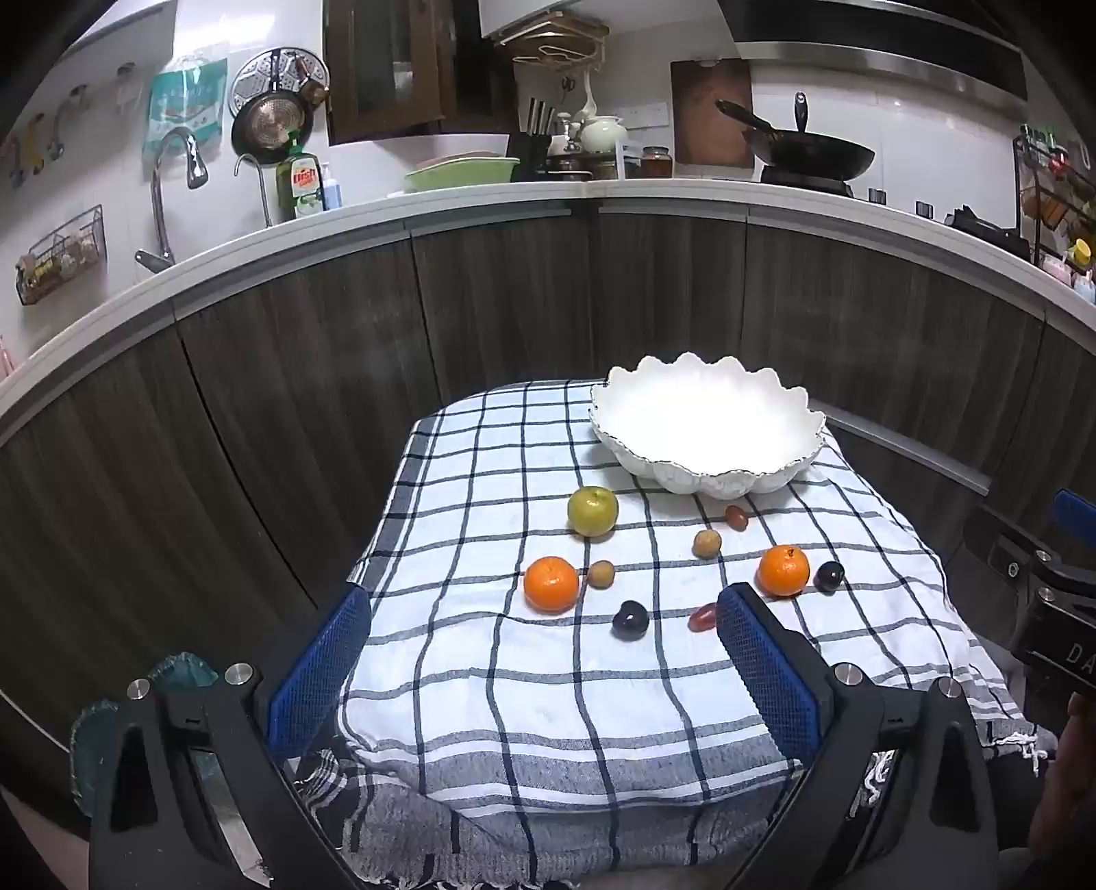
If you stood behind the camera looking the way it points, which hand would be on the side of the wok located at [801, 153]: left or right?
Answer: right
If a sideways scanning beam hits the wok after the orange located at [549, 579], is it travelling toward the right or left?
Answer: right
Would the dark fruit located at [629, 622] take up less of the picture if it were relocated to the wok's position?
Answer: yes
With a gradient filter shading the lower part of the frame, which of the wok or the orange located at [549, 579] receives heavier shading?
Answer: the orange
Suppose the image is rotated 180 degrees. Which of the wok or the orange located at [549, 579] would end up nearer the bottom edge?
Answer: the wok
